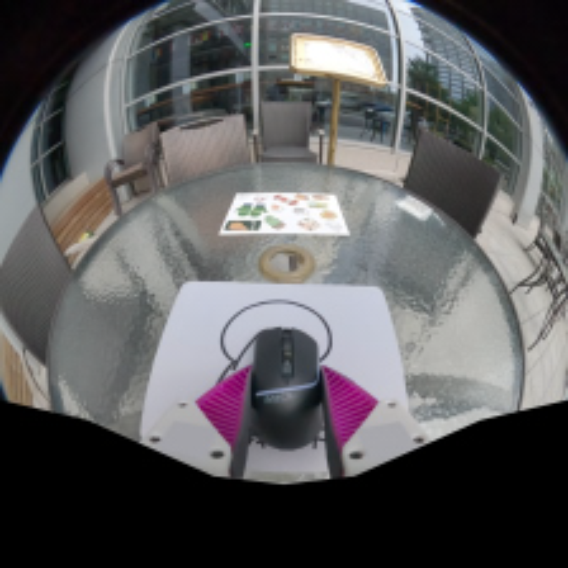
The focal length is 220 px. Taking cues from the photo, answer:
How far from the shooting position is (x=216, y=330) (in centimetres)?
23.5

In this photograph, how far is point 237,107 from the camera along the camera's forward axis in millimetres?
2013

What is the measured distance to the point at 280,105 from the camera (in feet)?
5.564

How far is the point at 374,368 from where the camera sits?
0.202m

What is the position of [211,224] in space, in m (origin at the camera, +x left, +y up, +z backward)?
(0.132, 0.107, -0.379)

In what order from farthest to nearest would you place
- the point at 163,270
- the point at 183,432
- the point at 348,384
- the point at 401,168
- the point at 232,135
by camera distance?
the point at 401,168 → the point at 232,135 → the point at 163,270 → the point at 348,384 → the point at 183,432

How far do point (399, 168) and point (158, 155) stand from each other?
3070 mm

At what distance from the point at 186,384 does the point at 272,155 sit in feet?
6.515

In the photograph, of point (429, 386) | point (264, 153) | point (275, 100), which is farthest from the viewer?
point (275, 100)

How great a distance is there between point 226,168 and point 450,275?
625 mm

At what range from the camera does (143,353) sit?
0.695ft

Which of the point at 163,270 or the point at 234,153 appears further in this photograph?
the point at 234,153

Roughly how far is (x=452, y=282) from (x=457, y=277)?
0.080ft

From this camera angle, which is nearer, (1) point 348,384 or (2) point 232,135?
(1) point 348,384

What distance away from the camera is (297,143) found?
198.7 centimetres

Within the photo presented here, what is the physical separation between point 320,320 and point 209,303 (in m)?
0.135

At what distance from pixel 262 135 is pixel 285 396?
7.874 feet

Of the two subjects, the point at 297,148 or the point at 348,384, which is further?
the point at 297,148

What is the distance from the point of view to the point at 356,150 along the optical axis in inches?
88.66

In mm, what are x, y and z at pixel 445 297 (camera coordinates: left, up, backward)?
(-237, -22, -263)

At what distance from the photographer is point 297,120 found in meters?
1.819

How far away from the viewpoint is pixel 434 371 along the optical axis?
19.4 cm

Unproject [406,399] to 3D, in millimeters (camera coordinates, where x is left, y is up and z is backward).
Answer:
(-125, -118, -177)
